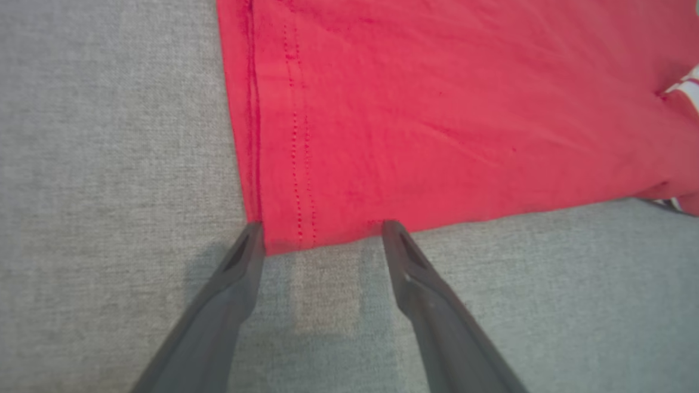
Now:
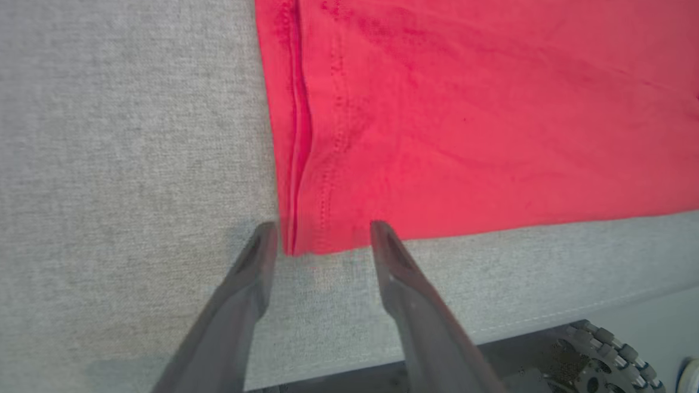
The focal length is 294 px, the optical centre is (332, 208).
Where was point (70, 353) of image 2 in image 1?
out of view
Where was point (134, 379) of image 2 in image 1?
out of view
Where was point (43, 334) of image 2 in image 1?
out of view
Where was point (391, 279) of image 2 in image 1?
on the gripper
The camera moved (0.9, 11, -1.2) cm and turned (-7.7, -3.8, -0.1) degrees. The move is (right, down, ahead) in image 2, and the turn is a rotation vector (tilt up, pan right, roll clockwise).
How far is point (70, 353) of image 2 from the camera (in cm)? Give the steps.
In image 1: out of view, so can't triangulate
Estimated depth ≈ 11.2 cm
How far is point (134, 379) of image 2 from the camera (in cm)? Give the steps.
In image 1: out of view, so can't triangulate
Estimated depth ≈ 12.1 cm
